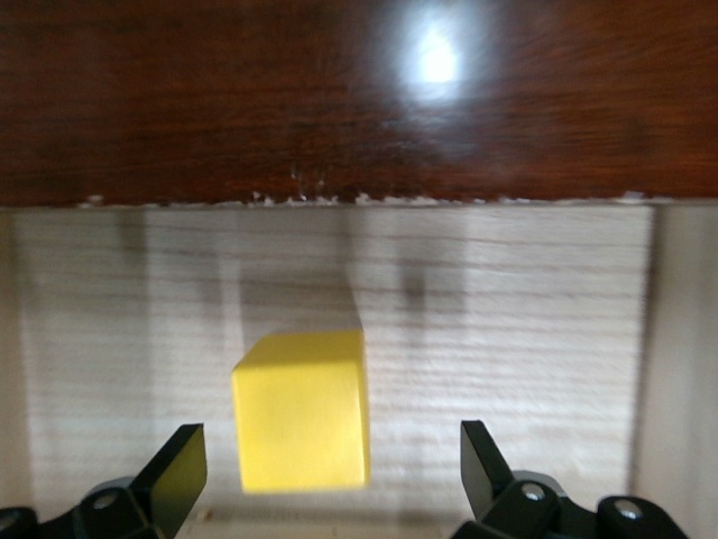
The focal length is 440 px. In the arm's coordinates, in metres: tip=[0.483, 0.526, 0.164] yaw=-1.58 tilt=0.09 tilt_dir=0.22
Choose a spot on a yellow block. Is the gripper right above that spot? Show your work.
Yellow block: pixel (301, 410)
Going straight down, the gripper lands at: (333, 429)
Offset right in the image ~ -0.009 m
Offset up in the image ~ 0.014 m
Image right, in the arm's axes = (cos(yaw), sin(yaw)) = (cos(-1.58), sin(-1.58)) = (-0.009, -1.000)
Image up, in the arm's axes = (-sin(yaw), cos(yaw)) = (1.000, -0.009)
Move = offset right * image right + offset up * image up = -0.009 * (-0.009, -1.000) + 0.014 * (1.000, -0.009) = (0.014, 0.009) m
New position = tip + move = (0.483, 0.526) + (0.014, 0.009) = (0.497, 0.535) m
Distance to move = sqrt(0.014**2 + 0.009**2) = 0.017 m
Lined up (within 0.02 m)? 0.017 < 0.02, so yes
